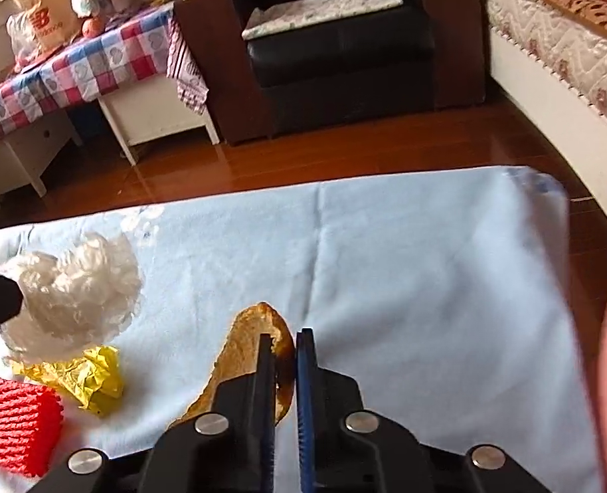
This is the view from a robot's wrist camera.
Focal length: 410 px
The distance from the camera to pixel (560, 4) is 61 cm.
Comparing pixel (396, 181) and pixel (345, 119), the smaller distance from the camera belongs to pixel (396, 181).
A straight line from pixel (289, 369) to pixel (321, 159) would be 114 cm long.
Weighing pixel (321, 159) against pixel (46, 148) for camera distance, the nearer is pixel (321, 159).
